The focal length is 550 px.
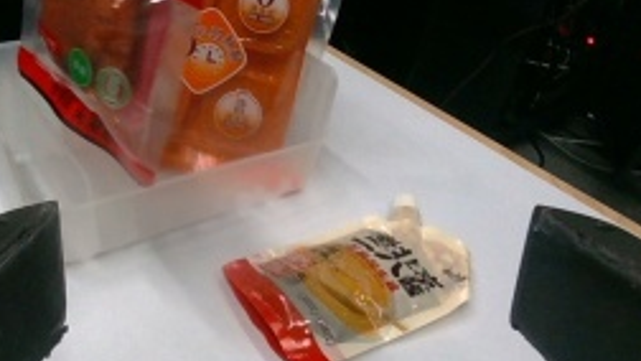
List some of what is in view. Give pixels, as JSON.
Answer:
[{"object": "clear plastic bin", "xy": [115, 209]}, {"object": "large orange-red snack bag", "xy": [204, 29]}]

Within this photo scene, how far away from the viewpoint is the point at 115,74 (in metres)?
0.224

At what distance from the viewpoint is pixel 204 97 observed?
407 mm

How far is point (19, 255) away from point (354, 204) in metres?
0.380

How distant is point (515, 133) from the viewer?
1.971 m

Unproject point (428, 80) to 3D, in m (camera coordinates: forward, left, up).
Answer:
(1.645, -0.295, 0.282)

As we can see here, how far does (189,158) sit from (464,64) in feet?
4.379

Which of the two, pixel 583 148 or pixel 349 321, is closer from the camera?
pixel 349 321

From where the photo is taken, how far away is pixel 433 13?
1.555m

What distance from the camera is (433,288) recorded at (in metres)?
0.366

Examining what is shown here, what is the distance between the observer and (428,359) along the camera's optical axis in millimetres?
327

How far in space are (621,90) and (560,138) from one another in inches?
8.97

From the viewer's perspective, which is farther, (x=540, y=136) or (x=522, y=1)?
(x=540, y=136)

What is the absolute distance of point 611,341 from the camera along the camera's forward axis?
0.077 meters

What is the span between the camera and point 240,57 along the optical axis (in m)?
0.404

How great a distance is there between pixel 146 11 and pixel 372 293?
21.0cm

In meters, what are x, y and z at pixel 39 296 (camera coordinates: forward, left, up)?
(0.070, 0.039, -0.016)

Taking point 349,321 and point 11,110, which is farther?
point 11,110
